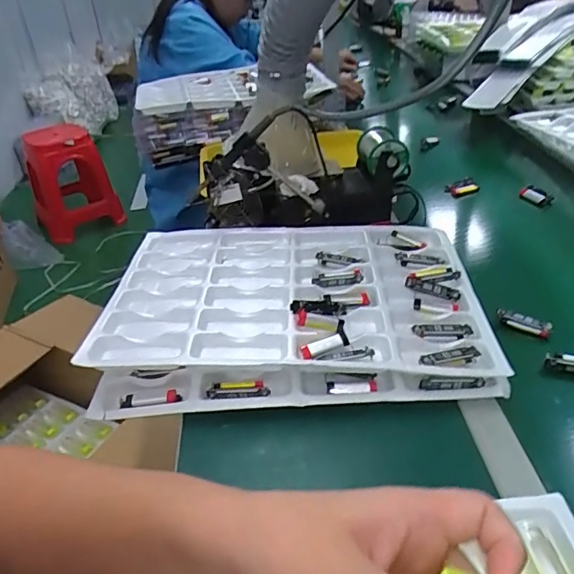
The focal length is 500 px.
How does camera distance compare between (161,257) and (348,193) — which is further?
(348,193)

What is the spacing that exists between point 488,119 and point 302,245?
929 mm

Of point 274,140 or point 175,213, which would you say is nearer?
point 274,140

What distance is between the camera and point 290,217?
2.633 ft

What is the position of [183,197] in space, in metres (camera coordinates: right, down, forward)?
(-0.370, -0.320, 1.787)

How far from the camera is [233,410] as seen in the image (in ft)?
1.743

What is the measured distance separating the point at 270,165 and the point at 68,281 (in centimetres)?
192.7

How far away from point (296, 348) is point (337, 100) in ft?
2.801

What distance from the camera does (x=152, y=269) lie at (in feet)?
2.390

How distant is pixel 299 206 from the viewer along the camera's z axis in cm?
81.4

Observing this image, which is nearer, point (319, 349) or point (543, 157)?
point (319, 349)

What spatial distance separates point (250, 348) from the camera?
568 mm

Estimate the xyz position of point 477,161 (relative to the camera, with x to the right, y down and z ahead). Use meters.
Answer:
(0.554, -0.365, 1.458)

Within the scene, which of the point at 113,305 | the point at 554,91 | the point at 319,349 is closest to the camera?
the point at 319,349

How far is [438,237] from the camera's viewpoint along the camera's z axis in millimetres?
749

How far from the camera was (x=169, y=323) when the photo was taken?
59.9 cm

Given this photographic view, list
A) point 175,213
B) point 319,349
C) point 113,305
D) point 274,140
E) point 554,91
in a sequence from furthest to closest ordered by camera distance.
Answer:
point 175,213 → point 554,91 → point 274,140 → point 113,305 → point 319,349

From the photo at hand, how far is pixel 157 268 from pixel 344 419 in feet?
1.167

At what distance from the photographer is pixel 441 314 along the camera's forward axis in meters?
0.618

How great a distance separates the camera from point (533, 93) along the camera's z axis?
1.292 meters

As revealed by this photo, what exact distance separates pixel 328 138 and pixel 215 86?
0.466 meters

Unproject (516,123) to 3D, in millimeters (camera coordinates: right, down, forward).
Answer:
(556, -397, 1213)

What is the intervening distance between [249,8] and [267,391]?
5.595 ft
